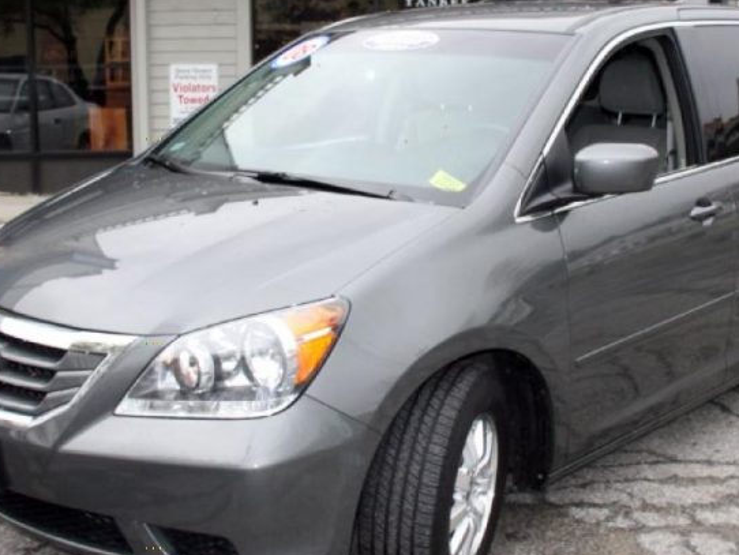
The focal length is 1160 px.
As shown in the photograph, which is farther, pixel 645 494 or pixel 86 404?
pixel 645 494

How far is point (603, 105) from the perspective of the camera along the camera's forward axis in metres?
4.07

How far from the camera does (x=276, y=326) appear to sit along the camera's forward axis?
2.96 meters

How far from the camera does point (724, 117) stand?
4606 millimetres

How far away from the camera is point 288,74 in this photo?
4566mm

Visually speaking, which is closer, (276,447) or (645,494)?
(276,447)

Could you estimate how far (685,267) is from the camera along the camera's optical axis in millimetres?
4181

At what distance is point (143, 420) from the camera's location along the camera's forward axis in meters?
2.92

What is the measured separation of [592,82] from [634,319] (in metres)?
0.83

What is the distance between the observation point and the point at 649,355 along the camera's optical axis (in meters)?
4.05

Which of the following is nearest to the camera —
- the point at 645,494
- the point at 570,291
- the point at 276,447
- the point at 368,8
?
the point at 276,447

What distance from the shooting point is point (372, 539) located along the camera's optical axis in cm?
312

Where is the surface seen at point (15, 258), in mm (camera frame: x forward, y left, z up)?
(3538, 1065, 58)

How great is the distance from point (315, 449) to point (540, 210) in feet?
3.86

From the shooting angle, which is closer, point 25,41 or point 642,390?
point 642,390

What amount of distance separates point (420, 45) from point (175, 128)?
108cm

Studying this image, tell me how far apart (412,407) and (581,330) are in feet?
2.57

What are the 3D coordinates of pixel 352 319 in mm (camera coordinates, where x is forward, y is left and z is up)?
(3019, 44, -110)

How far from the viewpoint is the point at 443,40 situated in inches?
169

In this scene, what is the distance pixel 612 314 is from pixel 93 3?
956 centimetres

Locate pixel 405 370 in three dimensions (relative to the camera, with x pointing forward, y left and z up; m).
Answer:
(3.05, -0.10, -0.24)

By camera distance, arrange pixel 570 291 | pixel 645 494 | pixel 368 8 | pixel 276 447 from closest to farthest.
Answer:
1. pixel 276 447
2. pixel 570 291
3. pixel 645 494
4. pixel 368 8

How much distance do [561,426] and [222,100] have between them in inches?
78.4
